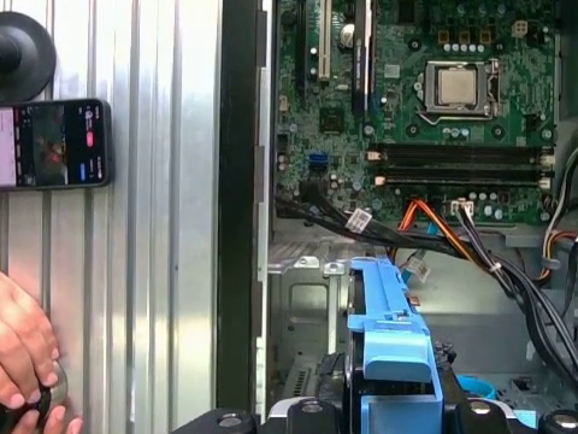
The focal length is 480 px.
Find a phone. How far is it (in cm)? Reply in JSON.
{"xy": [51, 145], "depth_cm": 42.2}
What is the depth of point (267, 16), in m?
0.268
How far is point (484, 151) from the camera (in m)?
0.414
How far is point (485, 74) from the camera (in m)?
0.413
